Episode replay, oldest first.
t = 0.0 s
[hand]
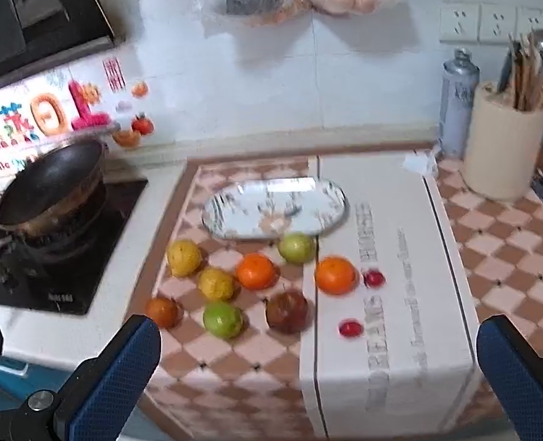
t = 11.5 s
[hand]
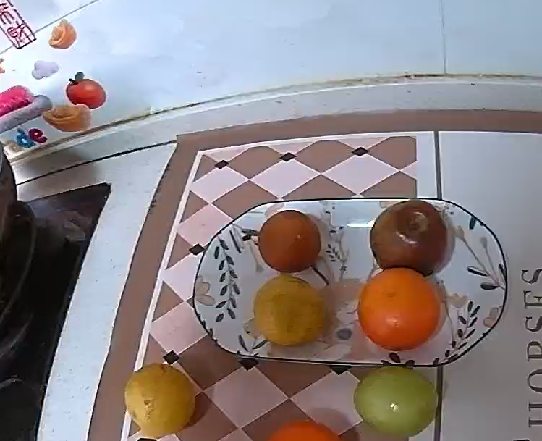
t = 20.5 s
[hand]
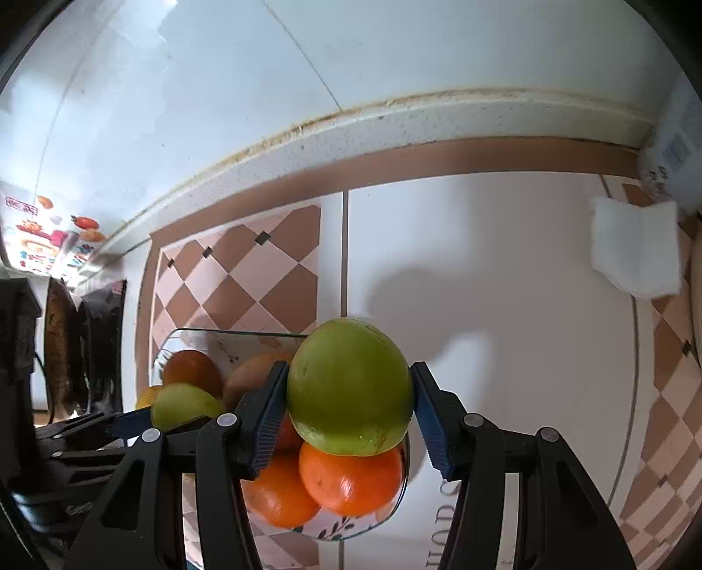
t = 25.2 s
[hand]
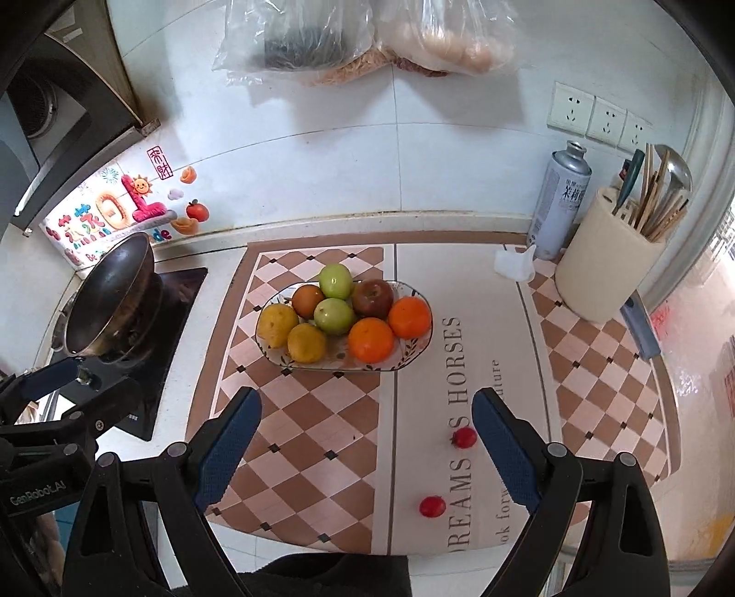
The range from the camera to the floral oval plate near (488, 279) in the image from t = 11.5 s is 0.333 meters.
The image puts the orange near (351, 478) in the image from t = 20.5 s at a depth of 0.111 meters.
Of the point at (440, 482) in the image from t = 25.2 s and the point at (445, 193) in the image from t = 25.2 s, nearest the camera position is the point at (440, 482) in the image from t = 25.2 s.
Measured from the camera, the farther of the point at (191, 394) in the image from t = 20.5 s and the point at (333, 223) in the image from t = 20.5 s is the point at (333, 223) in the image from t = 20.5 s.
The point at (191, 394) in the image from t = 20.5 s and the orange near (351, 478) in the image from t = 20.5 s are 0.119 meters apart.
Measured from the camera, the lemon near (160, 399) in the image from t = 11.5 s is 0.330 meters away.
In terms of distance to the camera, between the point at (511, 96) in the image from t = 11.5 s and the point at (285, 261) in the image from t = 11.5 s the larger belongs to the point at (511, 96) in the image from t = 11.5 s.
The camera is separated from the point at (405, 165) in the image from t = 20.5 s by 0.195 meters.
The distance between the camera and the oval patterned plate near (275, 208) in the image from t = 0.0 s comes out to 0.748 meters.
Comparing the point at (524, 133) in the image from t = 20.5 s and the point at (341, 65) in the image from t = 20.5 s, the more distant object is the point at (524, 133) in the image from t = 20.5 s.
